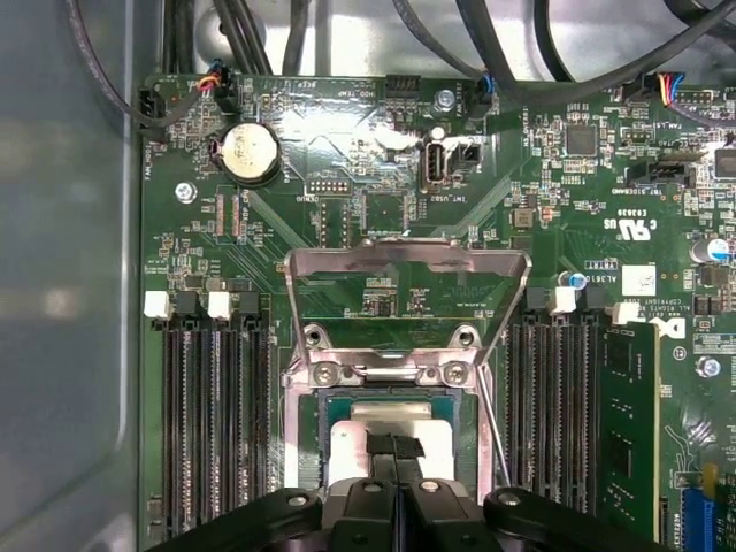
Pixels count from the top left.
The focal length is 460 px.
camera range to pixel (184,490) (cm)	16.3
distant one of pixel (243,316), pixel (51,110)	pixel (243,316)
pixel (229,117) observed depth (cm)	16.7
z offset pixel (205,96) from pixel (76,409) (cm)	3.6
